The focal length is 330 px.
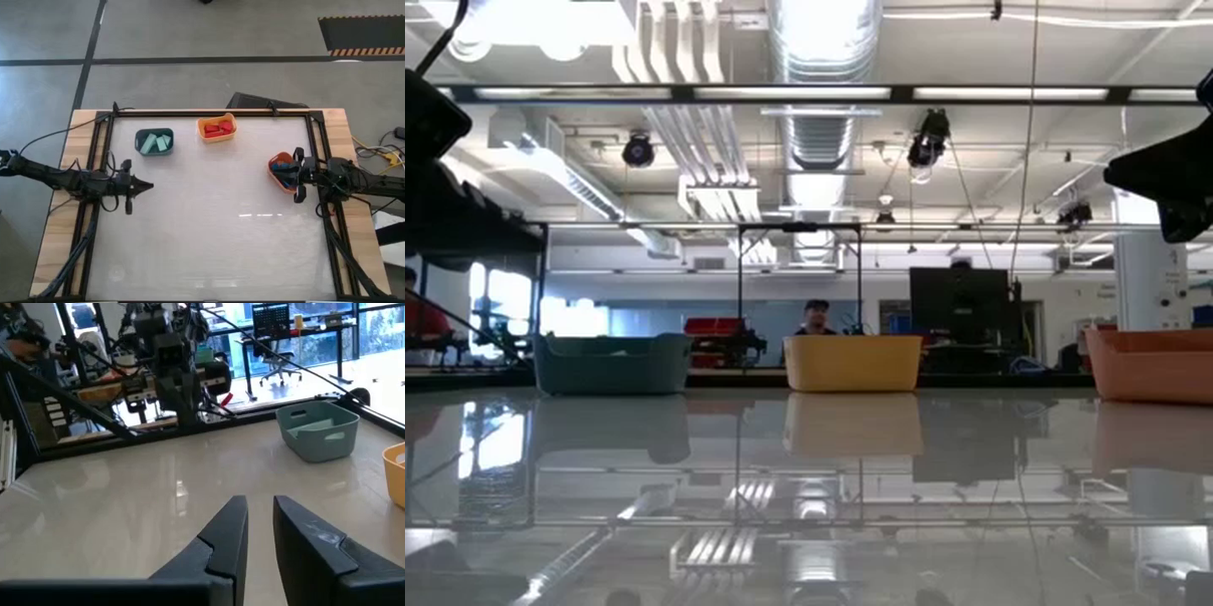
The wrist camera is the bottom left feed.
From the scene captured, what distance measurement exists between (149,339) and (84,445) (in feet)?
1.091

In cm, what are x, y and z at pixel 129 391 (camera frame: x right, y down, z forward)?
(-11.9, -10.3, 55.3)

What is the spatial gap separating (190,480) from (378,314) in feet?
14.934

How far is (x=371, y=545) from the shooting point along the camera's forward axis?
12.48 inches

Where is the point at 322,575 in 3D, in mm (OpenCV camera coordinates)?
(24, 24, 63)

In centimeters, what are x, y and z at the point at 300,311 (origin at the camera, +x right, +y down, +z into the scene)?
(122.2, -178.9, 397.0)

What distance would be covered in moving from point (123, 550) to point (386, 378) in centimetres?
430.0

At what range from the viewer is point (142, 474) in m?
0.596

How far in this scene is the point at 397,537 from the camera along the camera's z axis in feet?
1.055

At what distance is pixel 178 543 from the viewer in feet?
1.252

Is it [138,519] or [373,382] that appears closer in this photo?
[138,519]

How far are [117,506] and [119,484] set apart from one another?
0.258 feet

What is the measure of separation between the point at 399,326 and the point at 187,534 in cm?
480.9

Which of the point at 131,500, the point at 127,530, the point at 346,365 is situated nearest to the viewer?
the point at 127,530

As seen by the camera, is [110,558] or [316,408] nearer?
[110,558]

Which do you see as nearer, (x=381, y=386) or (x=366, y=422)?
(x=366, y=422)

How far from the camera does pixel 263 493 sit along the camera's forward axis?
44.7cm

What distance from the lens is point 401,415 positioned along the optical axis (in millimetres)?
2774

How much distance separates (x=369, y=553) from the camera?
0.064 metres

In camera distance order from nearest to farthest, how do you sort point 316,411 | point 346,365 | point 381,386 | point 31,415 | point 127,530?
point 127,530, point 316,411, point 31,415, point 381,386, point 346,365

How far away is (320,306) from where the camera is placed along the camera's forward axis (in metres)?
3.963

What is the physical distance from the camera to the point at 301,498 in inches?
16.42

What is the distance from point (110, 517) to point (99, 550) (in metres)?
0.073
